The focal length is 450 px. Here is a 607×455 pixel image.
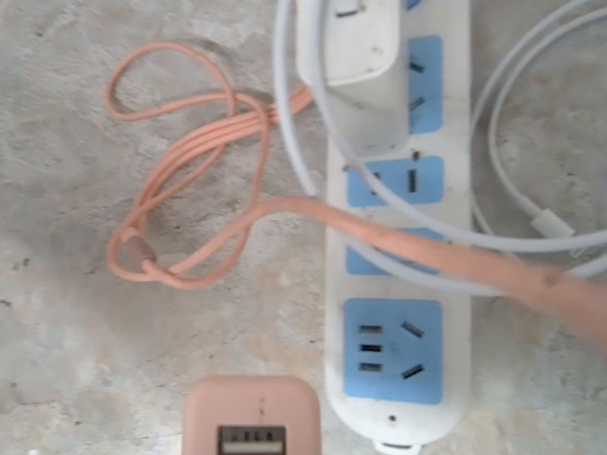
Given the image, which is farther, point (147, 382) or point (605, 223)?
point (147, 382)

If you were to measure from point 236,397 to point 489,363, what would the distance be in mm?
135

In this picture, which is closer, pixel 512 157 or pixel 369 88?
pixel 369 88

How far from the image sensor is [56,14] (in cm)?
26.9

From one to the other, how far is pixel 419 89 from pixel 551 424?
126 mm

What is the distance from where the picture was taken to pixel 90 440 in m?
0.22

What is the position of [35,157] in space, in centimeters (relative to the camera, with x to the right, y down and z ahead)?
(-16.4, -3.9, 25.9)

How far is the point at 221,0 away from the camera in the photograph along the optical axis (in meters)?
0.24

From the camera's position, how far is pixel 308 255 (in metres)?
0.21

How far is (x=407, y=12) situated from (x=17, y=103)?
0.23 m

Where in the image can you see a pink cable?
(193,145)

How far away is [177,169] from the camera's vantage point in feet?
0.75

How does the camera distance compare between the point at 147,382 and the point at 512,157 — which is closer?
the point at 512,157

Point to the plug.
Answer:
(252, 441)

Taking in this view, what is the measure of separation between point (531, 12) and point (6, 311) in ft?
0.99

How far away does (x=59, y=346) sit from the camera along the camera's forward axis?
23.7 centimetres

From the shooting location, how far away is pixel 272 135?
219 mm

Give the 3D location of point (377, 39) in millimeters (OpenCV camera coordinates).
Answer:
(17, -43, 118)

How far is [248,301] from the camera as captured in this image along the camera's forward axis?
0.21 m
